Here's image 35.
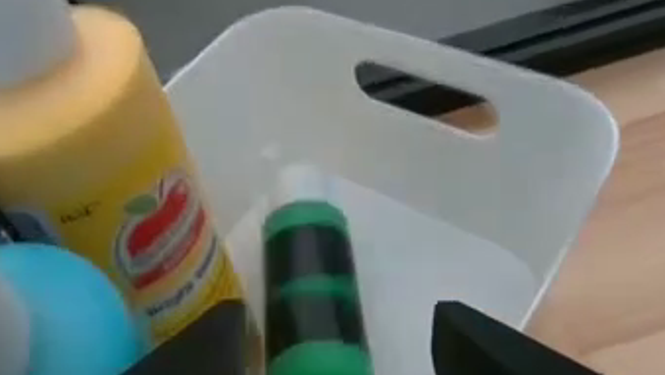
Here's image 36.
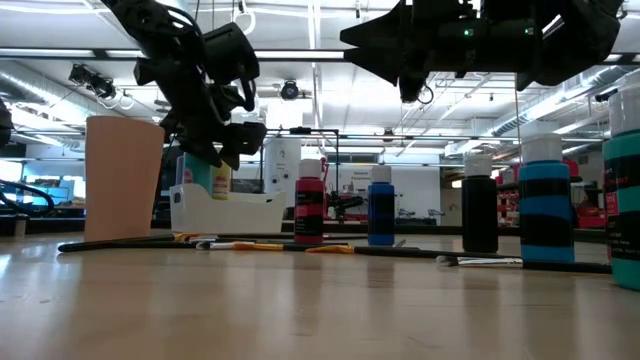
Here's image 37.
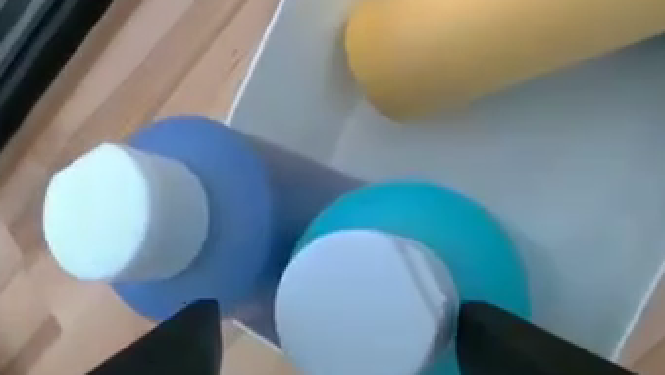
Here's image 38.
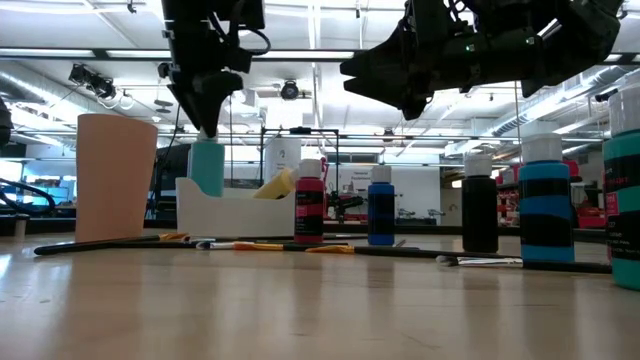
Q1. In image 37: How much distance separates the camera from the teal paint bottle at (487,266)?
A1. Roughly 11.7 centimeters.

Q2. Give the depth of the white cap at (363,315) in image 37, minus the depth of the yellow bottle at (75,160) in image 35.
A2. -2.5 centimeters.

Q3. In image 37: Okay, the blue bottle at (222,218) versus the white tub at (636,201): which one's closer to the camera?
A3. The blue bottle.

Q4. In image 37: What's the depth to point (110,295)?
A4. Roughly 31.6 centimeters.

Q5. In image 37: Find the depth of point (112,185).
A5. Roughly 11.8 centimeters.

